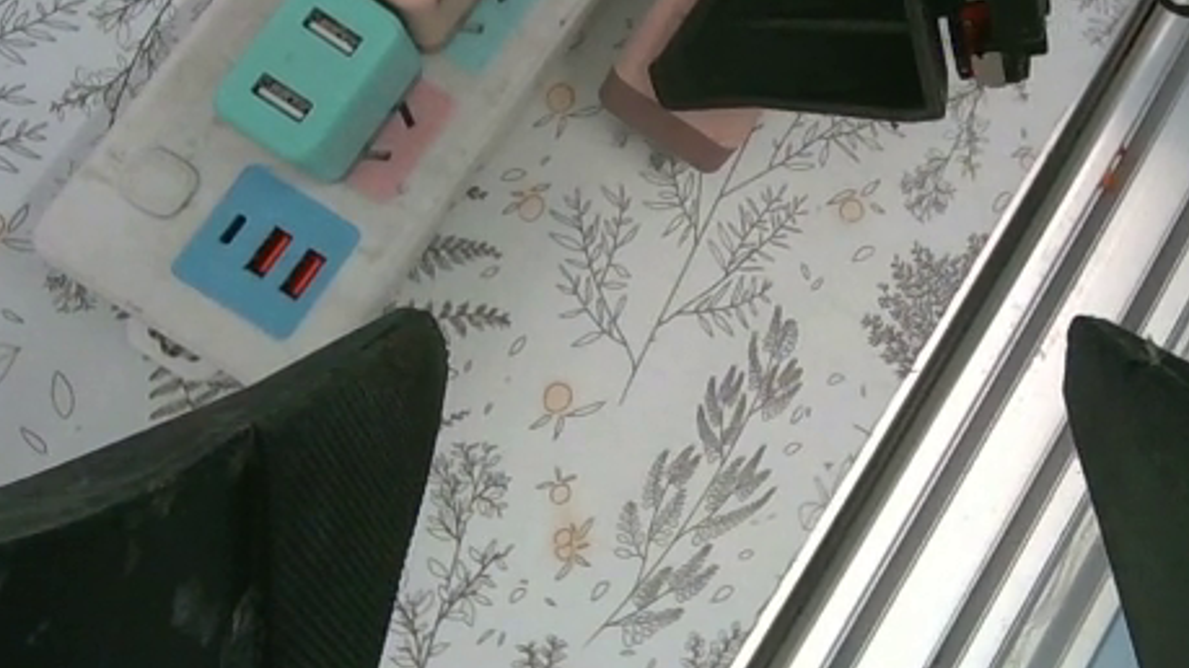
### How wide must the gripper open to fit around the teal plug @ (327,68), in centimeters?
3.5

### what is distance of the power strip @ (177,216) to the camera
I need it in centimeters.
25.3

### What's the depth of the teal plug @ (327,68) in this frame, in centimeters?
22.0

